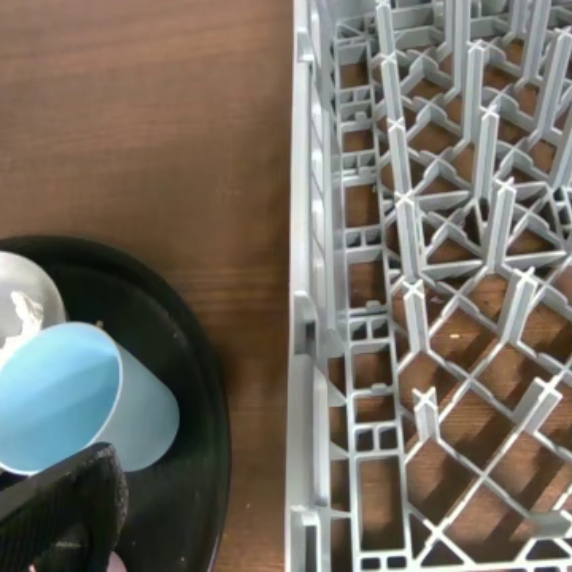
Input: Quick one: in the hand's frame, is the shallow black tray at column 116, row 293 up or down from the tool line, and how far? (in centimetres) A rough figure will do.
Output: Down: 9 cm
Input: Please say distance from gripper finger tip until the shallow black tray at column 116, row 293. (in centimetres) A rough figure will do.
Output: 34 cm
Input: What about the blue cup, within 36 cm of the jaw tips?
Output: Yes
